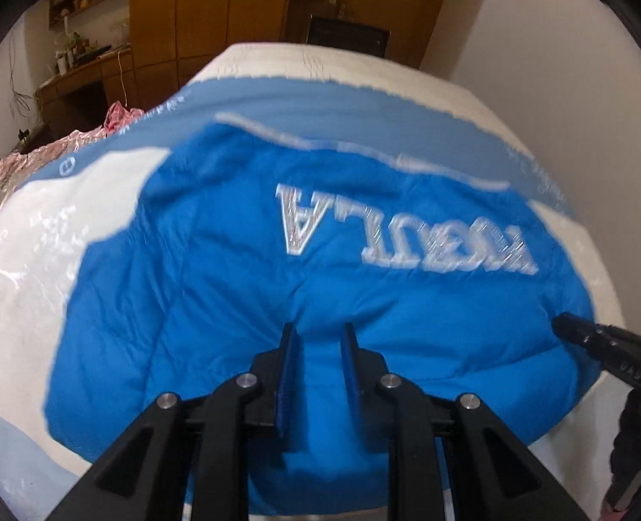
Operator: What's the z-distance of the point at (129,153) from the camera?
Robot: 9.0 inches
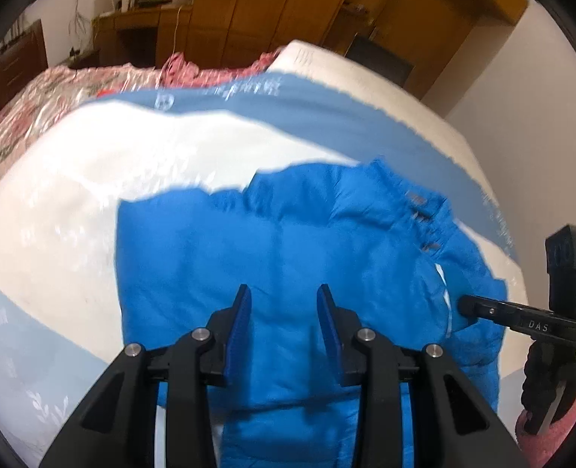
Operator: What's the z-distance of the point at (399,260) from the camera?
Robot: 9.0 inches
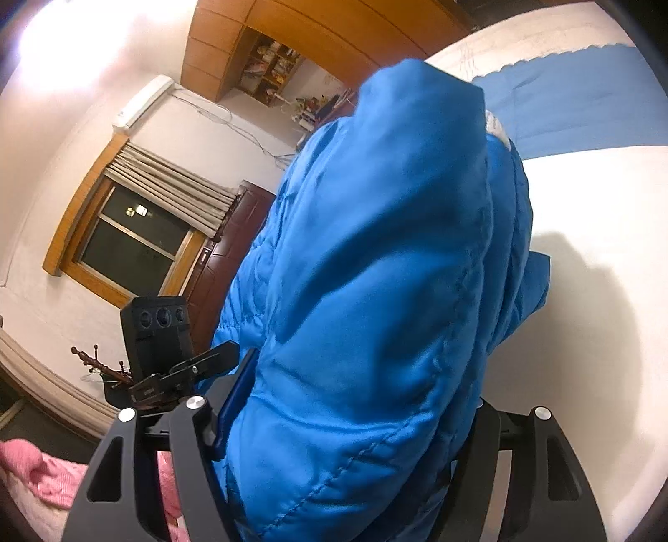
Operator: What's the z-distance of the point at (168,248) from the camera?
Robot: 73.8 inches
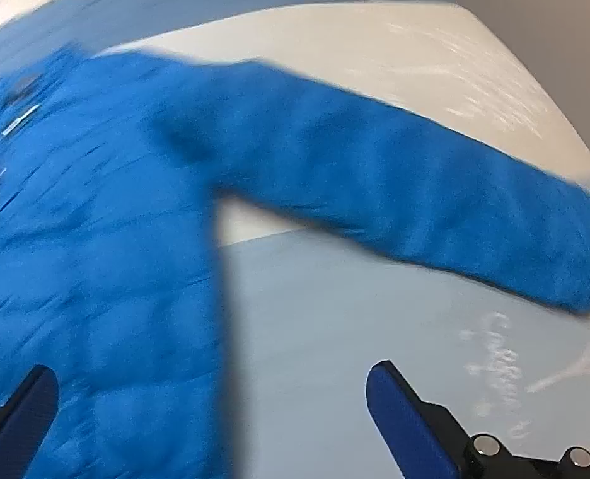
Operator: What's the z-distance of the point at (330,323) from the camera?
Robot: 9.1 inches
